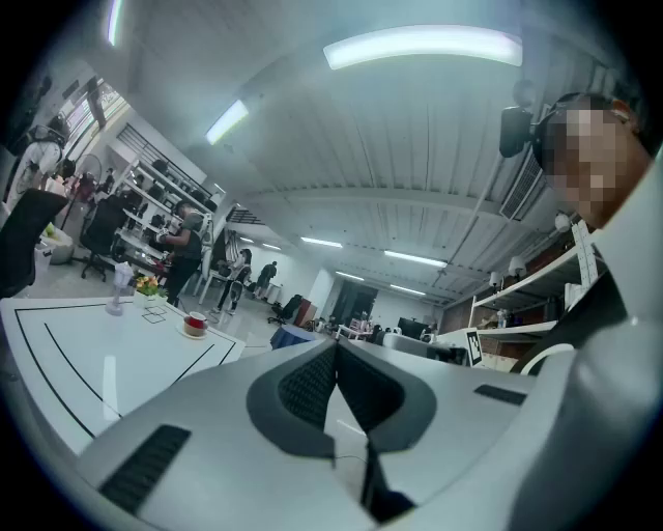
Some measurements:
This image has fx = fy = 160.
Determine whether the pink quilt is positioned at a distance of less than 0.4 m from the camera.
I can't answer that: there isn't a pink quilt in the photo.
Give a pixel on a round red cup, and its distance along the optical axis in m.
column 196, row 324, 0.52 m
